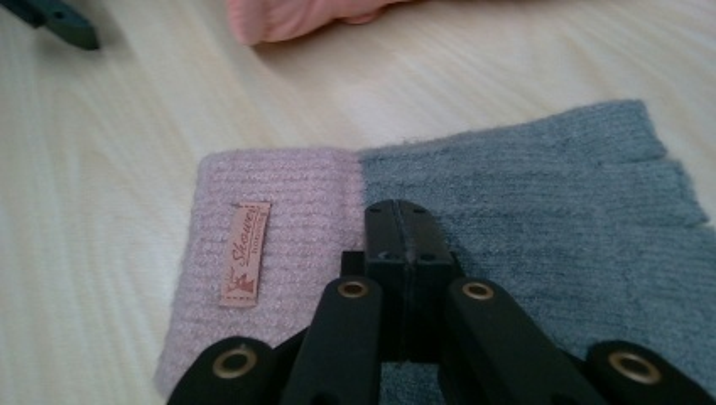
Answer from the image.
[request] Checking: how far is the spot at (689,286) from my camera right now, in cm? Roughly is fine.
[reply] Roughly 9 cm from the viewpoint.
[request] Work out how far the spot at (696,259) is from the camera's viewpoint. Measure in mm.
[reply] Around 102 mm.
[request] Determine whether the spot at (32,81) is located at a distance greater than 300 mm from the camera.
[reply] No.
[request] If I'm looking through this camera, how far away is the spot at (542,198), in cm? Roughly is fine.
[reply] The spot at (542,198) sits about 10 cm away.
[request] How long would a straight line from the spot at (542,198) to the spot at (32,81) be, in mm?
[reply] Around 227 mm.
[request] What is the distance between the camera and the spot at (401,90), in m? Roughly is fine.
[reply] The spot at (401,90) sits about 0.15 m away.
